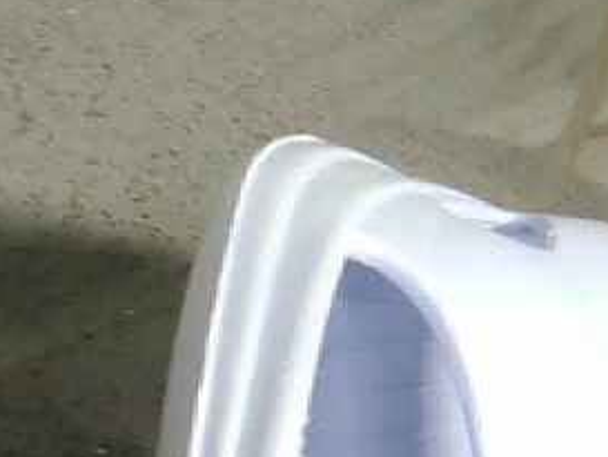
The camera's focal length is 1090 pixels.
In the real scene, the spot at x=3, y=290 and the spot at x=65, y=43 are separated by 8.9 cm, point to point.
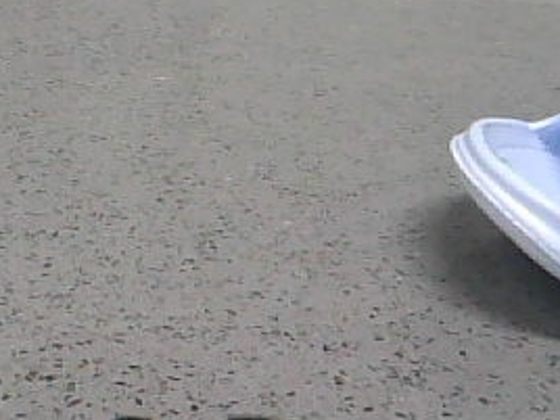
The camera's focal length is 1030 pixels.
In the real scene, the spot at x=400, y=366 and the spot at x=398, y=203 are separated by 10.0 cm, point to point.
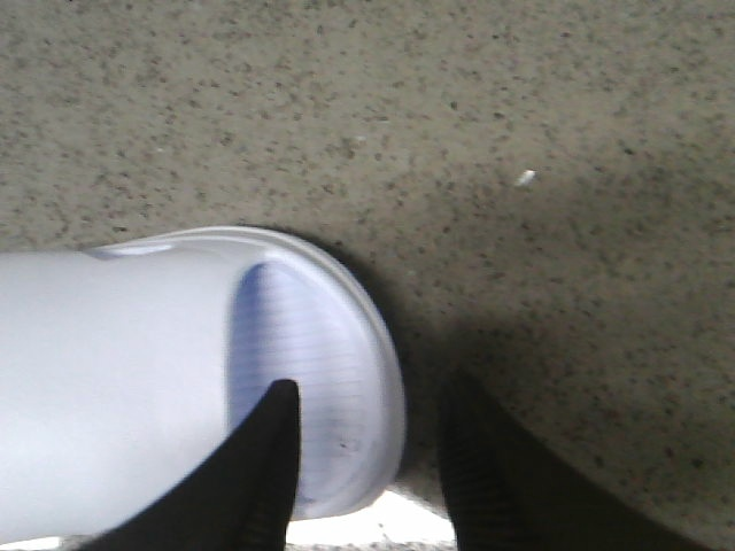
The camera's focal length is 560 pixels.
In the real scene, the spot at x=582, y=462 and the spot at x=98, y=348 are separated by 15.1 cm, point to point.
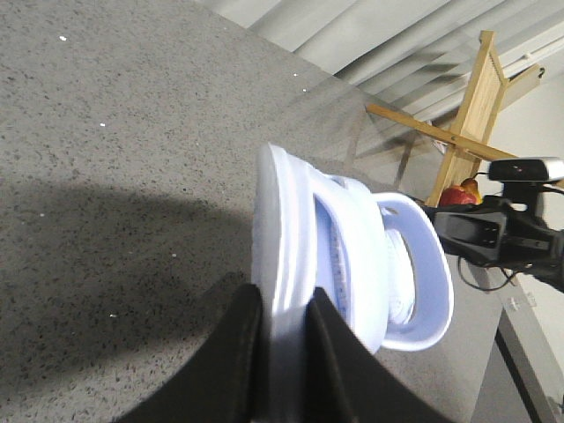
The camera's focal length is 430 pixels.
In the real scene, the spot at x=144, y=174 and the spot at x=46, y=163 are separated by 7.4 cm, point to point.
